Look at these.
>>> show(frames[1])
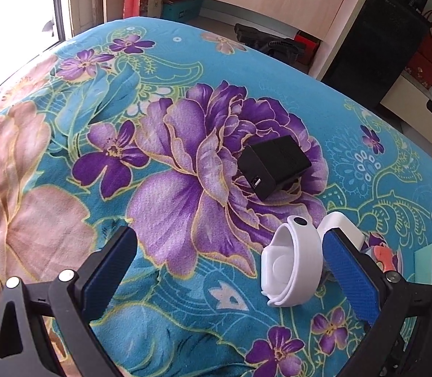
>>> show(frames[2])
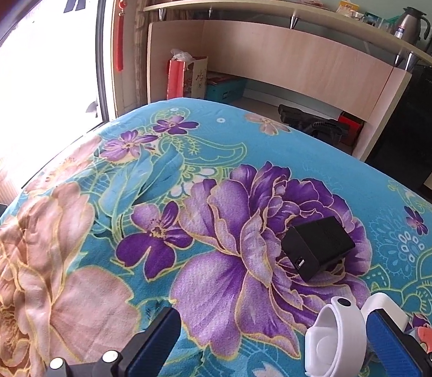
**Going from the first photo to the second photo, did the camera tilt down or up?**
Up.

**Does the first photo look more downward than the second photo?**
Yes.

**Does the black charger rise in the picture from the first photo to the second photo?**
No.

